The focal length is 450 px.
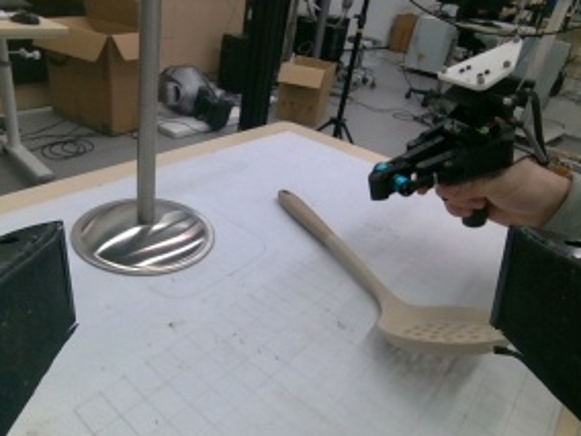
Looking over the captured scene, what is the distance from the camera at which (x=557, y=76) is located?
3625mm

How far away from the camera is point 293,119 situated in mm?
2886

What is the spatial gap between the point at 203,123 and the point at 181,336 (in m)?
2.295

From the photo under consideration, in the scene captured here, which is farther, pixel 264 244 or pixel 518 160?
pixel 264 244

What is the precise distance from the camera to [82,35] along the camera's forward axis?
2.024m

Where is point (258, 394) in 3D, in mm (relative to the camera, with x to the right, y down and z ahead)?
(-23, 126, 317)

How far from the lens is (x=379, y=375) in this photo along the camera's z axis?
0.355 m

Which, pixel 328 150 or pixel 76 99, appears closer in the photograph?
pixel 328 150

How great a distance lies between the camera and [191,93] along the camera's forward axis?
254.1 centimetres

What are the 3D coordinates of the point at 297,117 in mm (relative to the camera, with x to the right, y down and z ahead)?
(38, -643, 2871)

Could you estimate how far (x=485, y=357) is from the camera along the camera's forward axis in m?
0.400

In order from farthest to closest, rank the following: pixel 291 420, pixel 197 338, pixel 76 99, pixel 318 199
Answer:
pixel 76 99 → pixel 318 199 → pixel 197 338 → pixel 291 420

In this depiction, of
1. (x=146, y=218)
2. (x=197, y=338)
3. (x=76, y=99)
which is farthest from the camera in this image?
(x=76, y=99)

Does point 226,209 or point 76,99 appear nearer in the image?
point 226,209

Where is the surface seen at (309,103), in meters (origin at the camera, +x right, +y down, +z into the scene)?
(0.113, -0.716, 2.805)

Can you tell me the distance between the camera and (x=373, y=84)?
4035 mm

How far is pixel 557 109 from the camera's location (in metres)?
3.815

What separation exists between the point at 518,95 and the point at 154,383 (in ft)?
1.219

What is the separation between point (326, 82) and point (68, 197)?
252.5cm

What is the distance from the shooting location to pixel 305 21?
356.9cm

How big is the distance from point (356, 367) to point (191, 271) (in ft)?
0.573

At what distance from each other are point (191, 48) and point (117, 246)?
9.705 feet

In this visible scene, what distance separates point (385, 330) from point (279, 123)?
0.581m
